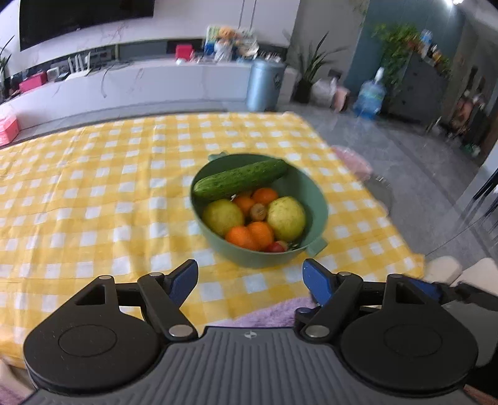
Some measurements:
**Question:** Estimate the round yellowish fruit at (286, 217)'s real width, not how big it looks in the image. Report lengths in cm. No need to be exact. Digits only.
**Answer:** 5

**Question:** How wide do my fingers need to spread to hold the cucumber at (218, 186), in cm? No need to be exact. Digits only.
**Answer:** 3

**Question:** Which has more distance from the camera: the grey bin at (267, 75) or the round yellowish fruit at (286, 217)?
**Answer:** grey bin

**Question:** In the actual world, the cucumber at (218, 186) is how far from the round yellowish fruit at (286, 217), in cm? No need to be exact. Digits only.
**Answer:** 10

